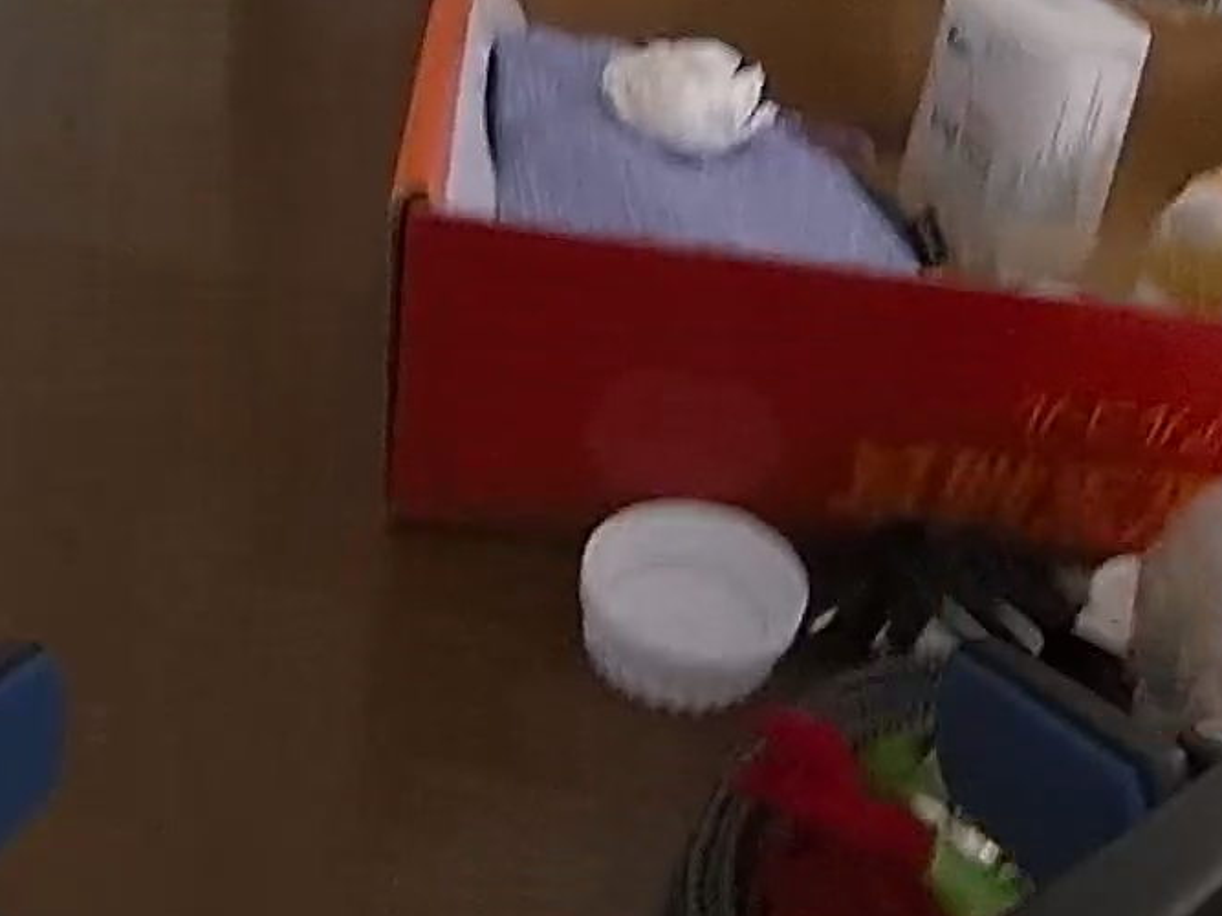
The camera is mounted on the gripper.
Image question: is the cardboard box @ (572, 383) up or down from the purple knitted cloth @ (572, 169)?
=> Down
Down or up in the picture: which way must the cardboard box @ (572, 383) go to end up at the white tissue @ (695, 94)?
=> Up
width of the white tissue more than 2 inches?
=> No
